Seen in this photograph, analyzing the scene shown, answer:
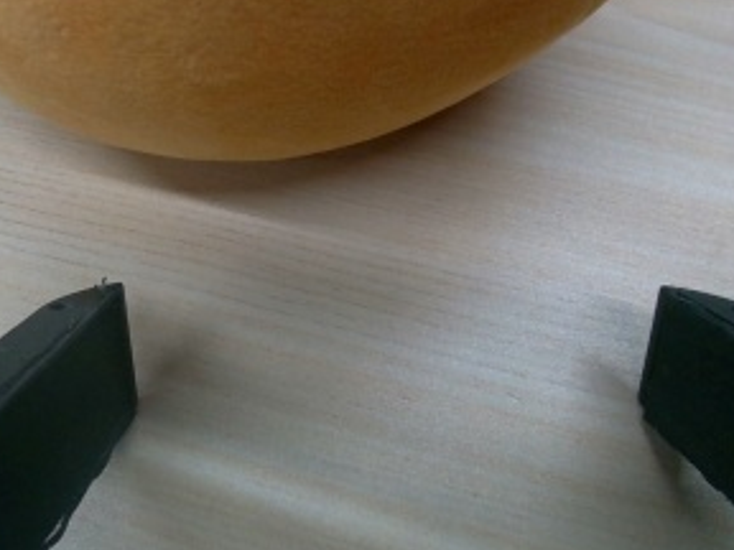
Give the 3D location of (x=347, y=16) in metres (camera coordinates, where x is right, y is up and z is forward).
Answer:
(-0.002, 0.033, 0.069)

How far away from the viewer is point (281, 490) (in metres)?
0.093

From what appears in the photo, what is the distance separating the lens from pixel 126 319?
0.263ft

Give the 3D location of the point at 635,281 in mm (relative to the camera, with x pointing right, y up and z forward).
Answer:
(54, -1, 114)

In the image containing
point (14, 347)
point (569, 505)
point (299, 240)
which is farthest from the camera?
point (299, 240)

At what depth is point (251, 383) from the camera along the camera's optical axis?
10.2 cm

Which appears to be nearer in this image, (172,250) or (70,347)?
(70,347)

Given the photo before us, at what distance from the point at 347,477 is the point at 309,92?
63 mm

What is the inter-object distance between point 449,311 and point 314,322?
26 millimetres

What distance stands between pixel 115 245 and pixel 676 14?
0.506ft

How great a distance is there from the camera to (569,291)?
4.43 inches

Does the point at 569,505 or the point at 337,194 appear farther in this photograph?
the point at 337,194

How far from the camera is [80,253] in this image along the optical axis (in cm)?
11.2

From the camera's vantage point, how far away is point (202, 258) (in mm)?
113

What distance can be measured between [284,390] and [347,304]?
0.021 metres

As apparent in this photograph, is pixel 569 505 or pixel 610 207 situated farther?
pixel 610 207

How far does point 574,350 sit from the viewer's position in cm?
10.7

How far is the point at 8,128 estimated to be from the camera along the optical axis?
0.414 feet

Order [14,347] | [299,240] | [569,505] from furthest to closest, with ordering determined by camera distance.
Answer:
1. [299,240]
2. [569,505]
3. [14,347]

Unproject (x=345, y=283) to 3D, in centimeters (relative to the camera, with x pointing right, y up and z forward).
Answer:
(-0.5, -0.2, 11.1)

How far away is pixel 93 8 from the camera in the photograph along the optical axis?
66 mm

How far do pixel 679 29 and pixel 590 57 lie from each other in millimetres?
27

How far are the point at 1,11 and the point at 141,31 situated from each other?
0.019 meters
